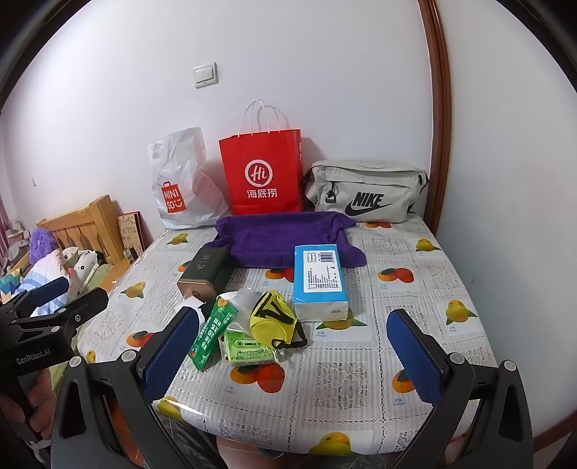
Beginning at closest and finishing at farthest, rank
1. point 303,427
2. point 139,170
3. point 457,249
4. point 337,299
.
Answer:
point 303,427, point 337,299, point 457,249, point 139,170

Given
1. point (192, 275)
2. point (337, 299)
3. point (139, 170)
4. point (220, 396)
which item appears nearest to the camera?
point (220, 396)

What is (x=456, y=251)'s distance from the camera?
0.609 m

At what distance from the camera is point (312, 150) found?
2.295ft

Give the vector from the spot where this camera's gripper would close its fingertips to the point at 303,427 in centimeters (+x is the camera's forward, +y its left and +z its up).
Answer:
(9.0, -1.2, -20.3)

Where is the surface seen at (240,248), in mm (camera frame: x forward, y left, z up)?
(571, 139, -8)

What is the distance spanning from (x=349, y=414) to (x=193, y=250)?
55.6 centimetres

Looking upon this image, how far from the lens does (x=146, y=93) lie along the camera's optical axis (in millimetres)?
583

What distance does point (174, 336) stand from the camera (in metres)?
0.079

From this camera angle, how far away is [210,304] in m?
0.364

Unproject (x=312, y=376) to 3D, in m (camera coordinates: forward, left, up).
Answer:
(0.289, -0.028, -0.194)

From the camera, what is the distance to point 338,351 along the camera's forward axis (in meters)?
0.318

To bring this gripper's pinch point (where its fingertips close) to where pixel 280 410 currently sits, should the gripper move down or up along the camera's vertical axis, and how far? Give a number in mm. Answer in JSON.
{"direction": "down", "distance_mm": 189}

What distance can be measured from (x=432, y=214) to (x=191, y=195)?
33.35 inches

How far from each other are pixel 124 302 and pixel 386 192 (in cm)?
77.3

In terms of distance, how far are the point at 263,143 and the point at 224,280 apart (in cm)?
39.1

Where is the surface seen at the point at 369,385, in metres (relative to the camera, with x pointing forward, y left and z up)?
(0.263, -0.110, -0.203)

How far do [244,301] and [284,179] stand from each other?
0.400 m

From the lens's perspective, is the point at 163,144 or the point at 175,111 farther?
the point at 175,111

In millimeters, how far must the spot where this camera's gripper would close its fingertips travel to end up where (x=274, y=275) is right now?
360

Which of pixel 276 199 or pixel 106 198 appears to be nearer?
pixel 276 199

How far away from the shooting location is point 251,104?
62.3cm

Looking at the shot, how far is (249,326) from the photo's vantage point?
12.49 inches

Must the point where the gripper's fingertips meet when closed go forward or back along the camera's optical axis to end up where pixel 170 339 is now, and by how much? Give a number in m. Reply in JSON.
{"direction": "back", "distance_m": 0.053}

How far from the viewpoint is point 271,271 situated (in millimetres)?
496

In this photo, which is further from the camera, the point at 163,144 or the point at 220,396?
the point at 163,144

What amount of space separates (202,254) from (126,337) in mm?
258
